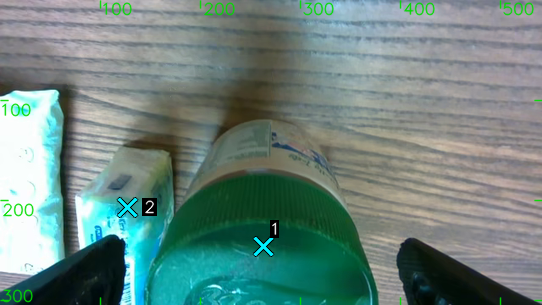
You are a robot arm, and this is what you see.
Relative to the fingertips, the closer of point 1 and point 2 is point 1.
